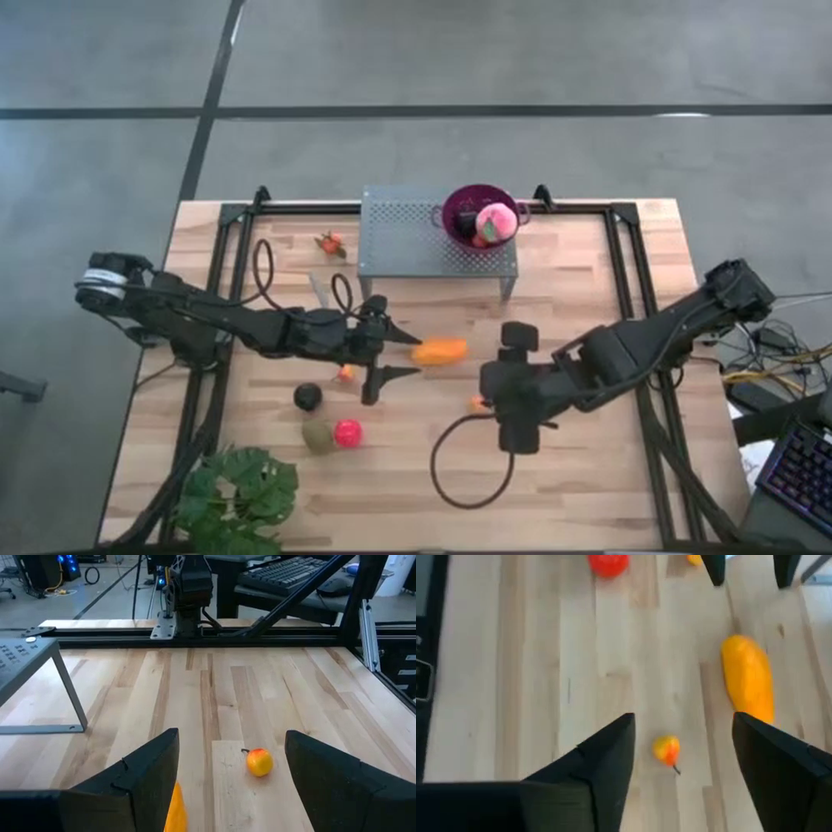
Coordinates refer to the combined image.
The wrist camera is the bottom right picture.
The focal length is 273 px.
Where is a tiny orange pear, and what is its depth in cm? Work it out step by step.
Position in the image: (666, 751)
Edge pixels: (666, 736), (666, 766)
Apparent size = 766 - 736 = 30 px
Physical size ≈ 3.3 cm
Distance = focal length × physical size / apparent size = 273 × 3.3 / 30 = 30.0 cm
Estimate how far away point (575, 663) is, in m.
0.340
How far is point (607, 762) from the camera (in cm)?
6.9
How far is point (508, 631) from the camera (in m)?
0.340
